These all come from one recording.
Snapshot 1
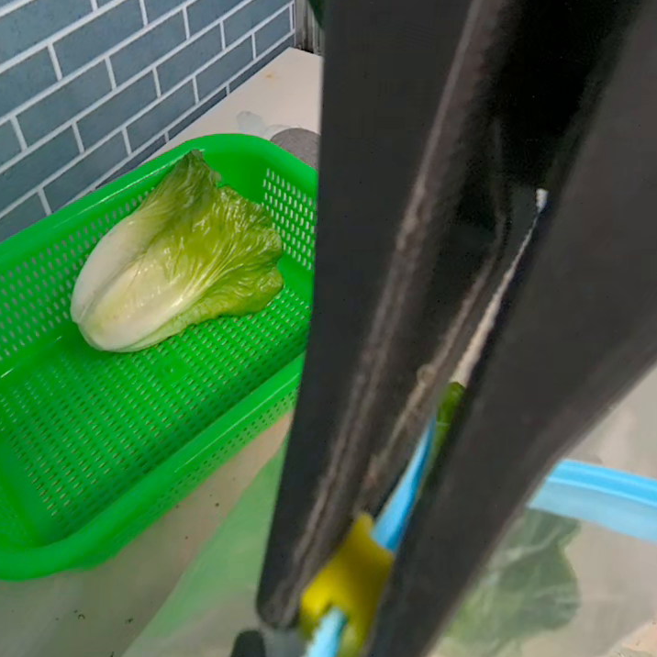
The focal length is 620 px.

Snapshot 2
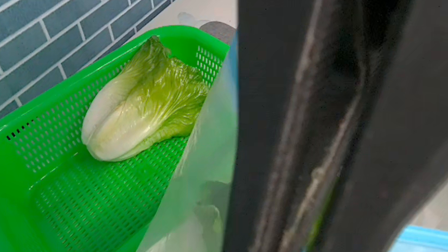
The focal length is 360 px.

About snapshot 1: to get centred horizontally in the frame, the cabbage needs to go right.
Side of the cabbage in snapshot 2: left.
